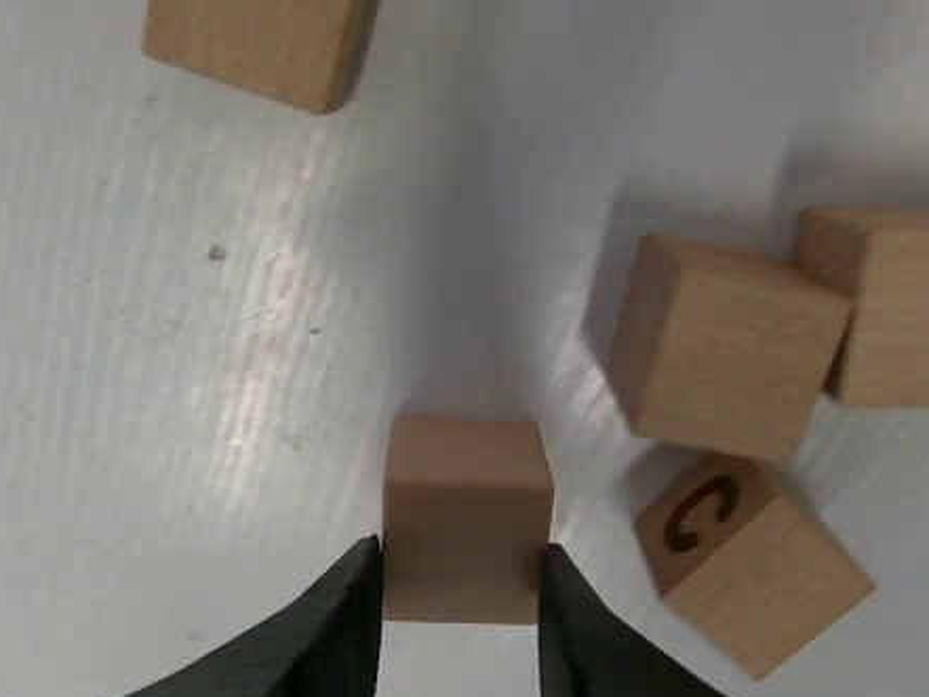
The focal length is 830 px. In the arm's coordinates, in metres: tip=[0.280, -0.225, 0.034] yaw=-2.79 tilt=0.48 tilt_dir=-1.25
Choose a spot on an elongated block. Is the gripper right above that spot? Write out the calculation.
Elongated block: pixel (468, 481)
Spot straight below the gripper: (459, 558)
Error right in the picture: about 0.002 m
Error up in the picture: about 0.015 m
Picture right, in the arm's axes = (cos(yaw), sin(yaw)) = (cos(-2.79), sin(-2.79)) = (-0.939, -0.344)
Picture up, in the arm's axes = (-sin(yaw), cos(yaw)) = (0.344, -0.939)
Move = error right * picture right + error up * picture up = 0.002 * (-0.939, -0.344) + 0.015 * (0.344, -0.939) = (0.003, -0.015) m
Goal = tip + move = (0.280, -0.225) + (0.003, -0.015) = (0.283, -0.240) m
Length of the move = sqrt(0.003^2 + (-0.015)^2) = 0.015 m
Lined up (within 0.02 m)? 0.015 < 0.02, so yes
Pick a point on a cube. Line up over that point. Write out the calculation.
Cube: pixel (727, 340)
Spot straight below the gripper: (459, 558)
Error right in the picture: about 0.044 m
Error up in the picture: about 0.040 m
Picture right, in the arm's axes = (cos(yaw), sin(yaw)) = (cos(-2.79), sin(-2.79)) = (-0.939, -0.344)
Picture up, in the arm's axes = (-sin(yaw), cos(yaw)) = (0.344, -0.939)
Move = error right * picture right + error up * picture up = 0.044 * (-0.939, -0.344) + 0.040 * (0.344, -0.939) = (-0.028, -0.053) m
Goal = tip + move = (0.280, -0.225) + (-0.028, -0.053) = (0.252, -0.278) m
Length of the move = sqrt((-0.028)^2 + (-0.053)^2) = 0.060 m
Lined up already (within 0.02 m)? 0.060 >= 0.02, so no
